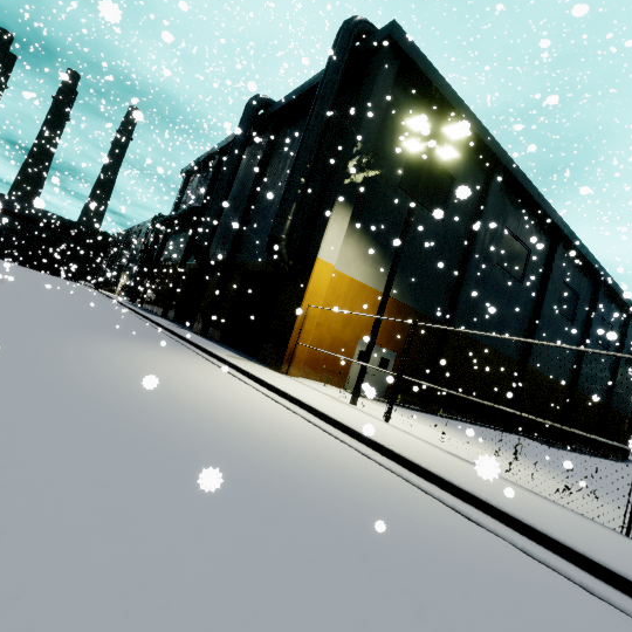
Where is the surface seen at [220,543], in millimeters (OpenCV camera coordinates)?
(-724, 1739, 2915)

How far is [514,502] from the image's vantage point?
5.96 m

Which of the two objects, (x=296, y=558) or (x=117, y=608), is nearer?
(x=117, y=608)

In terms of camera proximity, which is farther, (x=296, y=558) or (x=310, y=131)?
(x=310, y=131)

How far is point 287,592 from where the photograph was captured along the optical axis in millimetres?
2592

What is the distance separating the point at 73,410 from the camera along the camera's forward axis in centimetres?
476

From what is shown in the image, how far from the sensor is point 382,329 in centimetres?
1873

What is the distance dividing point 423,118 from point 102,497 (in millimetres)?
5803

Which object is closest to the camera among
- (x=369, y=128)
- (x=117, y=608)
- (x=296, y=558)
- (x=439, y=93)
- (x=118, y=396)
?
(x=117, y=608)

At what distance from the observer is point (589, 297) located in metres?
33.4

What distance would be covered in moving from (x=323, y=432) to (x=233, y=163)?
845 inches

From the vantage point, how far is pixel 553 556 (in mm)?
4625

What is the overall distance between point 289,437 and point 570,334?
1333 inches

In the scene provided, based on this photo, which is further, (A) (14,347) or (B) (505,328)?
(B) (505,328)

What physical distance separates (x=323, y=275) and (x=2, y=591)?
1421 centimetres

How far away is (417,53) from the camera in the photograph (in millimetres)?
16627

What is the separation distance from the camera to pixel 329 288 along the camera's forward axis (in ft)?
54.3

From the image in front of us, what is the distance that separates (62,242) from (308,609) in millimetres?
70849

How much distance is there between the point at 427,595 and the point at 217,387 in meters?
7.09

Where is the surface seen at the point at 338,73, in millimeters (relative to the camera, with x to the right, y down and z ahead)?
(1045, -10854, 16520)

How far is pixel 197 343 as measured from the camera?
1667 centimetres

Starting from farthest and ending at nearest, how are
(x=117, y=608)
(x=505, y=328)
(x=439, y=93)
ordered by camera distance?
1. (x=505, y=328)
2. (x=439, y=93)
3. (x=117, y=608)

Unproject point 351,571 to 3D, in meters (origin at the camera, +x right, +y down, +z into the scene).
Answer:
(0.30, 2.08, 3.08)
